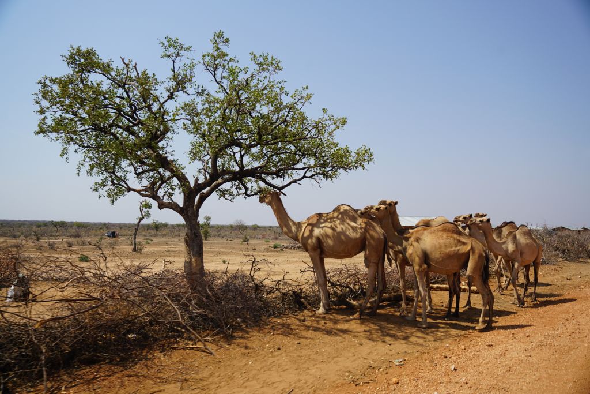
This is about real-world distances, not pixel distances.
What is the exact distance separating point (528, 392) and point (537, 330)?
324cm

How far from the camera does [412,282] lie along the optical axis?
12961mm

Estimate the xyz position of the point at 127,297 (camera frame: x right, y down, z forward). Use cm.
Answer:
(-315, 189, 691)

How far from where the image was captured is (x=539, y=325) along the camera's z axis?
26.5 ft

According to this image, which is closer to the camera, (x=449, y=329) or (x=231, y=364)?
(x=231, y=364)

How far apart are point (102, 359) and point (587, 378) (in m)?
7.55

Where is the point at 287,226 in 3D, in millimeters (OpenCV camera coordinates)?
(-207, 781, 9812)

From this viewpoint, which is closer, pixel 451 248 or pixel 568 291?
pixel 451 248

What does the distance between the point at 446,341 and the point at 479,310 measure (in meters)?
3.16

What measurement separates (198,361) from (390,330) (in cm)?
413

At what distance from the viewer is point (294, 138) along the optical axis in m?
9.82

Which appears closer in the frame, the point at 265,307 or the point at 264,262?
the point at 265,307

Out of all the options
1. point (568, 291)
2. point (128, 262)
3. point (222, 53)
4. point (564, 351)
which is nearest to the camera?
point (564, 351)

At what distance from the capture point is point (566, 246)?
21594 millimetres

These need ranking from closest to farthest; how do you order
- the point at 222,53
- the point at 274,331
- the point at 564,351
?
the point at 564,351, the point at 274,331, the point at 222,53

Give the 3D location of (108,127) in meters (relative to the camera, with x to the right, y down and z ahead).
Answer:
(-4.54, -1.69, 8.99)

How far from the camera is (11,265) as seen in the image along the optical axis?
38.2ft

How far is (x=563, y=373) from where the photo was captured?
551 cm

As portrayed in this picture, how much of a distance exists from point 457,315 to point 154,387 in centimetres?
728

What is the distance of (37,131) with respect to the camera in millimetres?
8539

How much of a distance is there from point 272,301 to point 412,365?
4.03 meters

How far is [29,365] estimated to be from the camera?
18.8 feet

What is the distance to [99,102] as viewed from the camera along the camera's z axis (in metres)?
8.61
